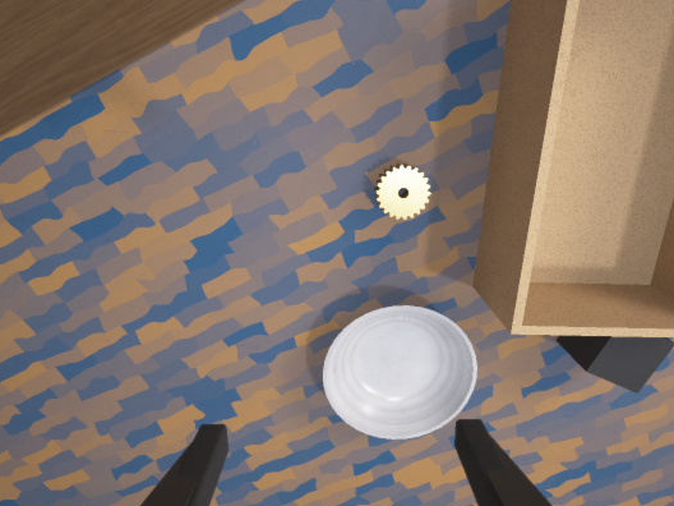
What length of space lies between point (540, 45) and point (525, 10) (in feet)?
0.124

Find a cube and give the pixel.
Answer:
(618, 357)

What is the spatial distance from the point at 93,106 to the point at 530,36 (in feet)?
0.960

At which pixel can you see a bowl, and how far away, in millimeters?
(400,372), 373 millimeters

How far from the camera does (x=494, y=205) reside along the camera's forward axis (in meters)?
0.310

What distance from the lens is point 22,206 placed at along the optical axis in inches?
13.03

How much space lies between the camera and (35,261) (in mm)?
344

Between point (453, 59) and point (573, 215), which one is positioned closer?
point (453, 59)

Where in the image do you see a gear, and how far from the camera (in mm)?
(405,199), 314 mm

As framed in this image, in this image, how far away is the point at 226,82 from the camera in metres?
0.305

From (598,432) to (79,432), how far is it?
47.3 cm

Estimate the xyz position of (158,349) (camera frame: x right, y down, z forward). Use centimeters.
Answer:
(-15.1, 8.2, 36.9)

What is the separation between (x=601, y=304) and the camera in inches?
12.22

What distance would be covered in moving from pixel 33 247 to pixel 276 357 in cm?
20.9

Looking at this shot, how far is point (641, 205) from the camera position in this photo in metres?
0.331

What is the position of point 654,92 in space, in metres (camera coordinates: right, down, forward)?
(0.223, -0.112, 0.306)

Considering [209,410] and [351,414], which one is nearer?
[351,414]

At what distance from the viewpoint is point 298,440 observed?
0.399 meters

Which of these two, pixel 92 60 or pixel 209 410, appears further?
pixel 92 60

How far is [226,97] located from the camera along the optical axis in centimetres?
30.8

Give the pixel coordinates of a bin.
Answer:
[621,148]
